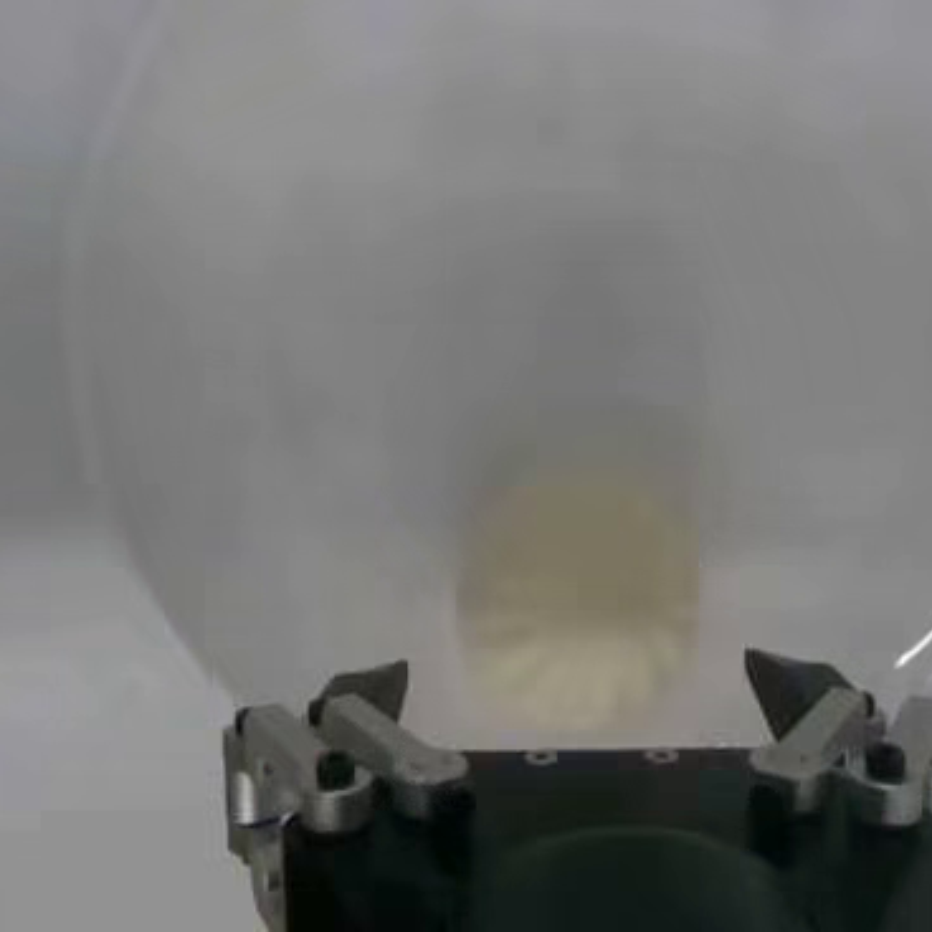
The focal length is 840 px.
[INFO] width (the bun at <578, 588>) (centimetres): 8.2
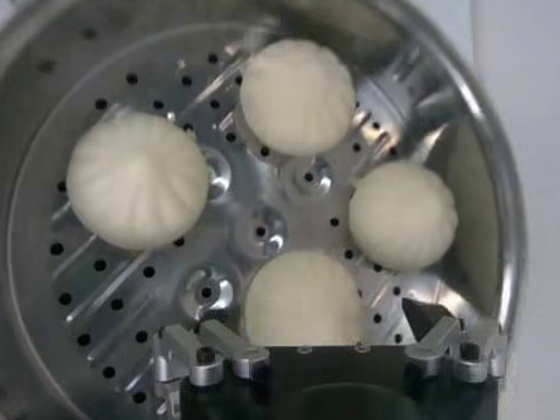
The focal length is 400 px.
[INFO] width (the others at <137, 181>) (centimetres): 7.3
